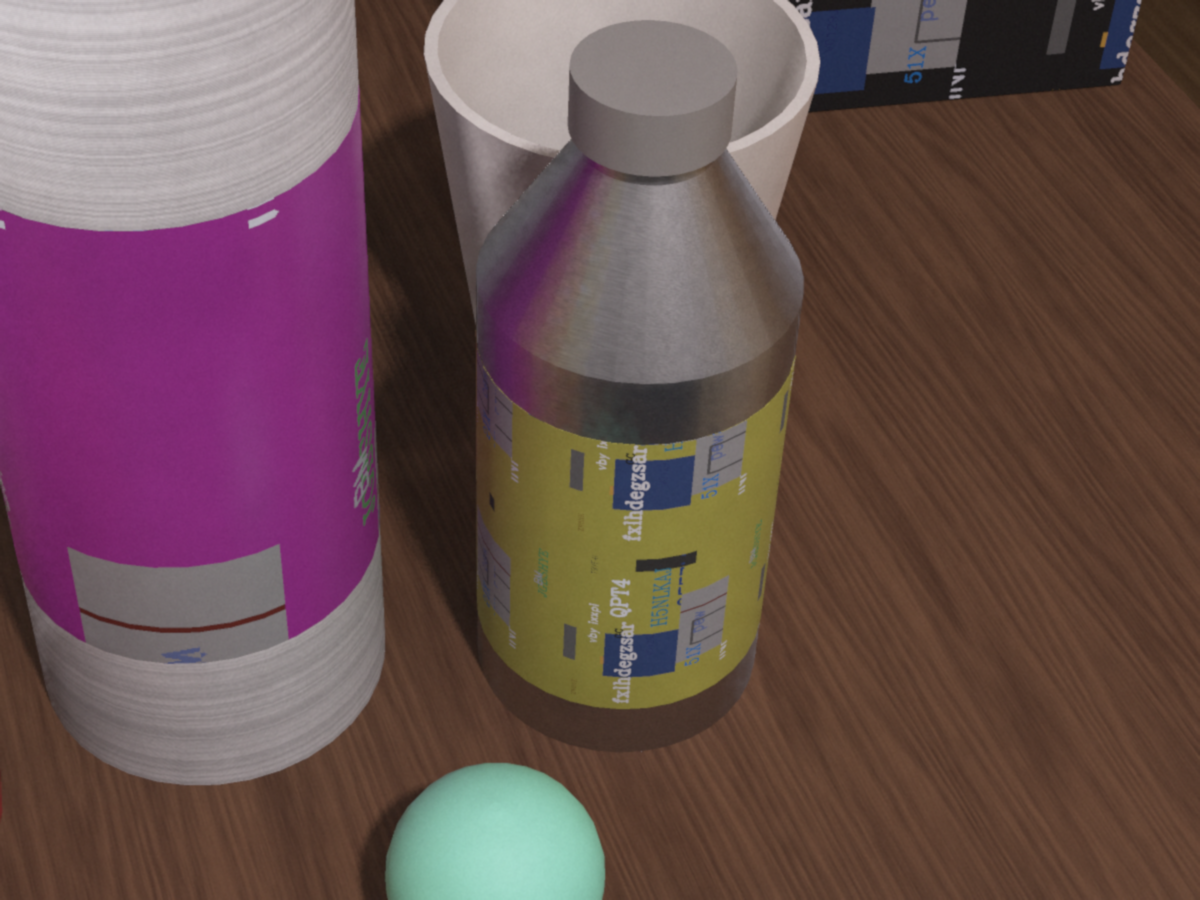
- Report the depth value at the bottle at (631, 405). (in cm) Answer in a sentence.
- It's about 40.0 cm away.
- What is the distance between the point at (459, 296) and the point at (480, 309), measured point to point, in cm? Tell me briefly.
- Roughly 16.6 cm in a straight line.
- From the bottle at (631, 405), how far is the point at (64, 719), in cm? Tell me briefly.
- About 15.4 cm apart.
